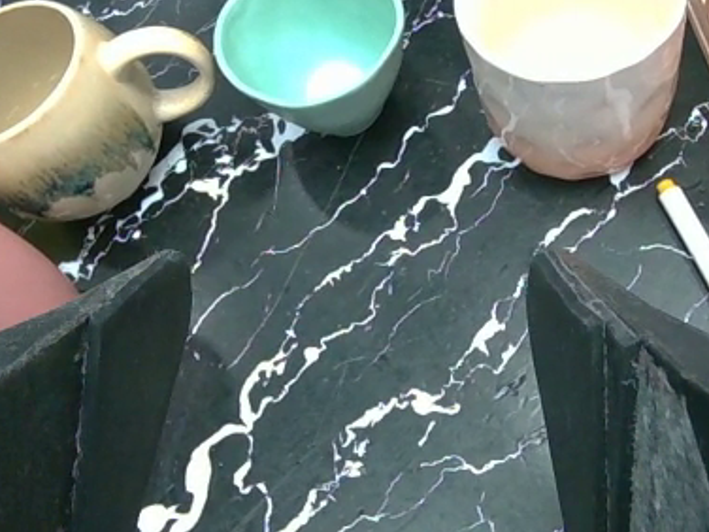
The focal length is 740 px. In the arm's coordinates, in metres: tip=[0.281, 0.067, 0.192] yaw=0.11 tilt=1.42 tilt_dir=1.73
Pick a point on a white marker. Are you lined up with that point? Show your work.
White marker: pixel (672, 197)
Spot straight below the gripper: (481, 437)
Error right in the image ≈ 0.090 m
Error up in the image ≈ 0.092 m
Image right, in the arm's axes = (cos(yaw), sin(yaw)) = (cos(0.11), sin(0.11)) = (0.994, 0.110)
Image up, in the arm's axes = (-sin(yaw), cos(yaw)) = (-0.110, 0.994)
Move = error right · image right + error up · image up = 0.090 · (0.994, 0.110) + 0.092 · (-0.110, 0.994) = (0.079, 0.101) m
New position = tip + move = (0.281, 0.067) + (0.079, 0.101) = (0.360, 0.168) m
Length of the move = √(0.079² + 0.101²) = 0.128 m
Lined up (within 0.02 m)? 0.128 ≥ 0.02, so no
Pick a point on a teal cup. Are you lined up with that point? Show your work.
Teal cup: pixel (308, 36)
Spot straight below the gripper: (481, 437)
Error right in the image ≈ -0.074 m
Error up in the image ≈ 0.200 m
Image right, in the arm's axes = (cos(yaw), sin(yaw)) = (cos(0.11), sin(0.11)) = (0.994, 0.110)
Image up, in the arm's axes = (-sin(yaw), cos(yaw)) = (-0.110, 0.994)
Move = error right · image right + error up · image up = -0.074 · (0.994, 0.110) + 0.200 · (-0.110, 0.994) = (-0.096, 0.191) m
New position = tip + move = (0.281, 0.067) + (-0.096, 0.191) = (0.185, 0.258) m
Length of the move = √((-0.096)² + 0.191²) = 0.214 m
Lined up (within 0.02 m)? 0.214 ≥ 0.02, so no
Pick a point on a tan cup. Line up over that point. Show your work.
Tan cup: pixel (44, 108)
Spot straight below the gripper: (481, 437)
Error right in the image ≈ -0.171 m
Error up in the image ≈ 0.131 m
Image right, in the arm's axes = (cos(yaw), sin(yaw)) = (cos(0.11), sin(0.11)) = (0.994, 0.110)
Image up, in the arm's axes = (-sin(yaw), cos(yaw)) = (-0.110, 0.994)
Move = error right · image right + error up · image up = -0.171 · (0.994, 0.110) + 0.131 · (-0.110, 0.994) = (-0.184, 0.111) m
New position = tip + move = (0.281, 0.067) + (-0.184, 0.111) = (0.097, 0.178) m
Length of the move = √((-0.184)² + 0.111²) = 0.215 m
Already lined up (within 0.02 m)? 0.215 ≥ 0.02, so no
